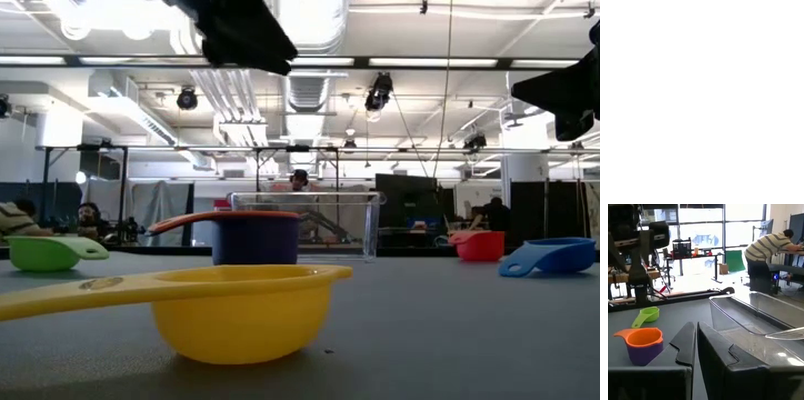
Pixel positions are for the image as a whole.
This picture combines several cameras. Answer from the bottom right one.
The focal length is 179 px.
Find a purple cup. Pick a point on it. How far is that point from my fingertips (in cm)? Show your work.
Where the fingertips would meet: pixel (699, 332), depth ≈ 10.9 cm
Purple cup: pixel (643, 352), depth ≈ 36.1 cm
Ahead = object depth - fingertip depth = 36.1 - 10.9 = 25.2 cm
Right of the fingertips ≈ -8.9 cm
Down from the fingertips ≈ 8.5 cm
Total distance = √(ahead² + right² + down²) = √(25.2² + (-8.9)² + 8.5²) = 28.0 cm
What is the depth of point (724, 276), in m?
4.328
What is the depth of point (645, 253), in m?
0.349
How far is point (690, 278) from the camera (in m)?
4.186
